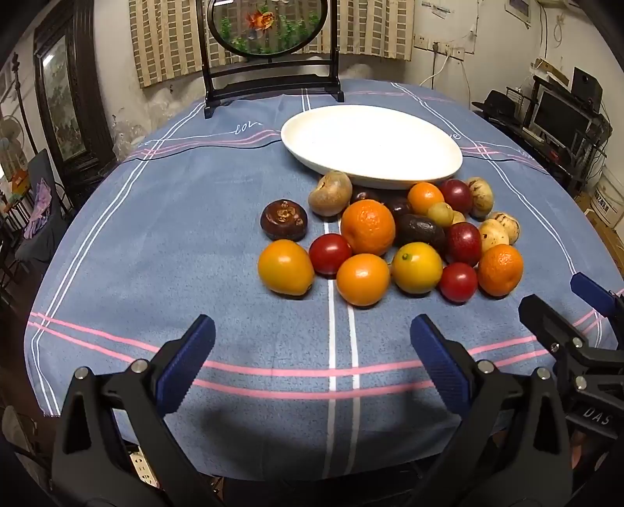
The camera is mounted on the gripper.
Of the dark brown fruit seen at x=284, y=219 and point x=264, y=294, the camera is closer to point x=264, y=294.
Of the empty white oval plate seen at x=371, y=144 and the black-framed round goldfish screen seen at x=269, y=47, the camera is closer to the empty white oval plate.
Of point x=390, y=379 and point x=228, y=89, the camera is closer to point x=390, y=379.
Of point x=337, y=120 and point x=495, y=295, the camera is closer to point x=495, y=295.
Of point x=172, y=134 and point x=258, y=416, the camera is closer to point x=258, y=416.
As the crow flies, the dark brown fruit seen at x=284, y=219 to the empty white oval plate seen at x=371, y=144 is 21 cm.
